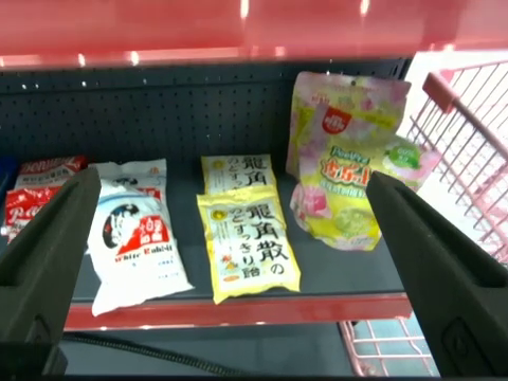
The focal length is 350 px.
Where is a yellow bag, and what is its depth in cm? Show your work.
Pixel: (254, 265)
Edges: (207, 249), (286, 236)
Size in the image = √((286 - 207)² + (249 - 236)²) = 80 px
Actual size ≈ 10.5 cm
Depth = focal length · actual size / size in the image = 350 · 10.5 / 80 = 45.9 cm
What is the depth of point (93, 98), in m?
0.49
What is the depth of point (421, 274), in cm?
9.6
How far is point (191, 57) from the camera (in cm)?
17.1
